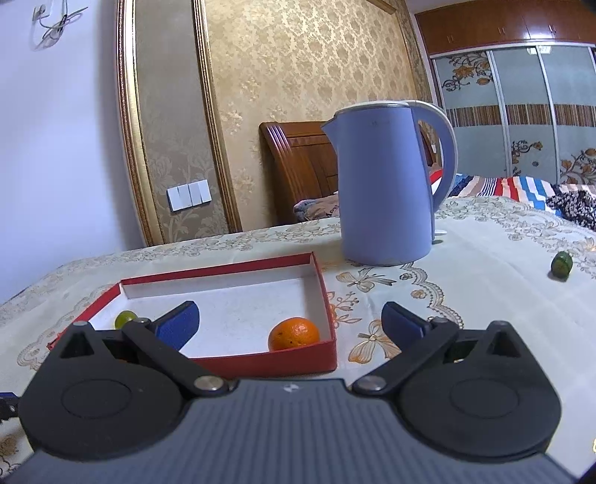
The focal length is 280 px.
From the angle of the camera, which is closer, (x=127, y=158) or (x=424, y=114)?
(x=424, y=114)

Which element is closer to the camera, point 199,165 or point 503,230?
point 503,230

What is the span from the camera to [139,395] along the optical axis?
4.7 cm

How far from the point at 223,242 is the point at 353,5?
231.4cm

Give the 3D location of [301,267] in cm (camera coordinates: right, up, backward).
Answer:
(1.4, -4.3, -38.4)

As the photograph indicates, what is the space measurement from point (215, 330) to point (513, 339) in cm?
28.9

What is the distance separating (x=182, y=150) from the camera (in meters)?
1.017

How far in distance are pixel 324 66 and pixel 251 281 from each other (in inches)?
64.48

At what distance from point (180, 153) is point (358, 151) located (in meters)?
0.862

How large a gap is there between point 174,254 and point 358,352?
20.25 inches

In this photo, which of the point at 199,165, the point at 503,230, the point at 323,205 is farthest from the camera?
the point at 323,205

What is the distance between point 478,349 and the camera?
61 mm

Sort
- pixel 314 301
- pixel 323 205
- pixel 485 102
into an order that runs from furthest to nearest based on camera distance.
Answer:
pixel 485 102, pixel 323 205, pixel 314 301

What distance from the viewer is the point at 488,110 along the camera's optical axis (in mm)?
2436

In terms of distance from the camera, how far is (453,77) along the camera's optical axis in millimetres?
2618

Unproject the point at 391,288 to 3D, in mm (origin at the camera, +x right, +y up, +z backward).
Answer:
(122, -63, -319)

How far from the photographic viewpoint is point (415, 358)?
0.064 metres

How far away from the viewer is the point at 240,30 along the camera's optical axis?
1140 millimetres

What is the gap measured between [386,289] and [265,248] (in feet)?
0.937

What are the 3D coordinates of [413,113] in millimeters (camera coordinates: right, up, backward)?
(183, 183, -356)

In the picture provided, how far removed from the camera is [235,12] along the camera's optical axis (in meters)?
1.098

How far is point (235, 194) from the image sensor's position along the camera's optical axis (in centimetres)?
123.4

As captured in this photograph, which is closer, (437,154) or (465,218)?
(465,218)
